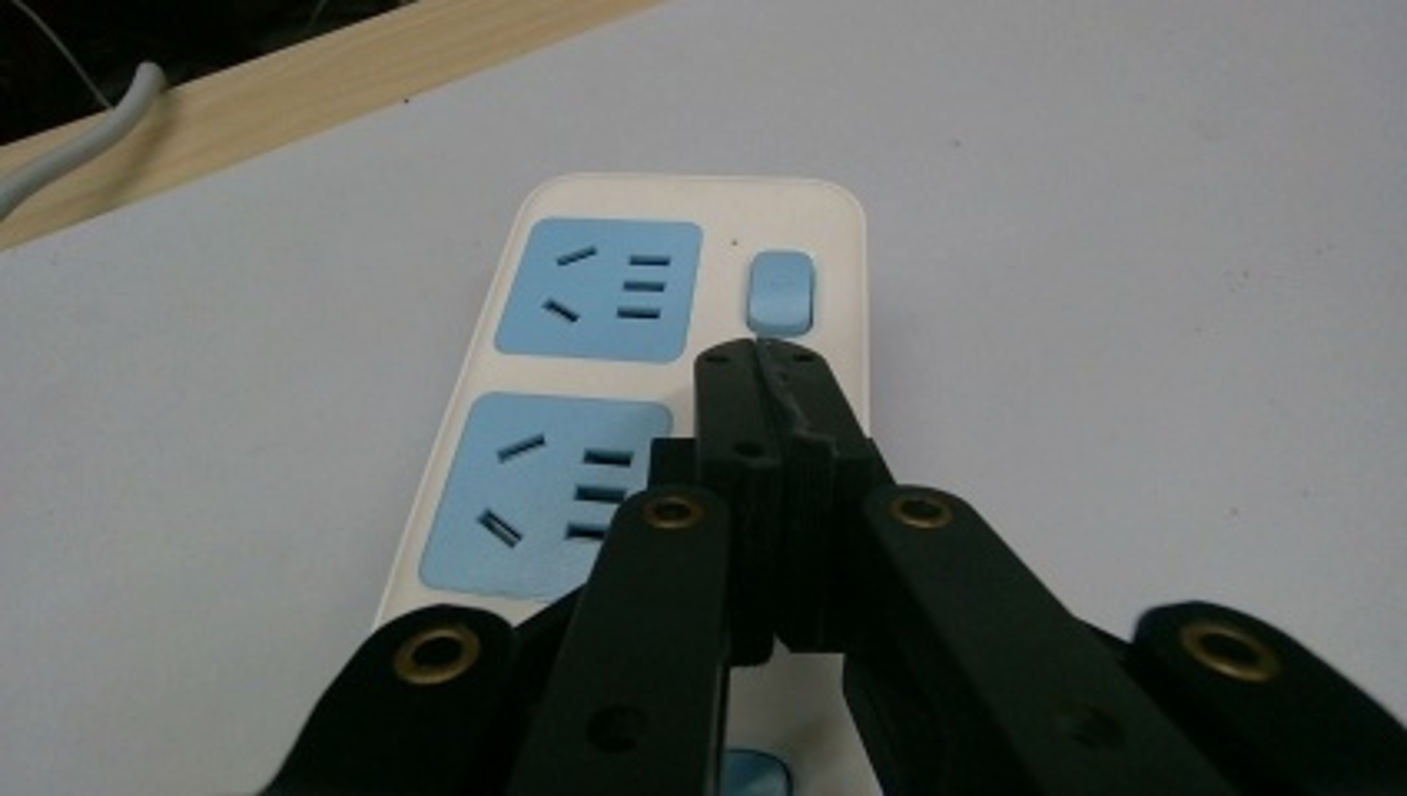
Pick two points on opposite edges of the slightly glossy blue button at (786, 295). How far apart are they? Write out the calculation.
Real size ≈ 1.2 cm
Edges: (748, 295), (814, 295)
Size in pixels = 814 − 748 = 66 px
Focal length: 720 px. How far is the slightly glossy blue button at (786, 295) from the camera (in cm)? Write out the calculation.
Depth = focal length × real size / size in pixels = 720 × 1.2 / 66 = 13.1 cm
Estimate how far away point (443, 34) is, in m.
0.27
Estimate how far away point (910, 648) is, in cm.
6.2
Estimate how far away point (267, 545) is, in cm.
14.2
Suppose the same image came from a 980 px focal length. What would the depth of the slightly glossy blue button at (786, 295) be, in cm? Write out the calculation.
Depth = focal length × real size / size in pixels = 980 × 1.2 / 66 = 17.8 cm
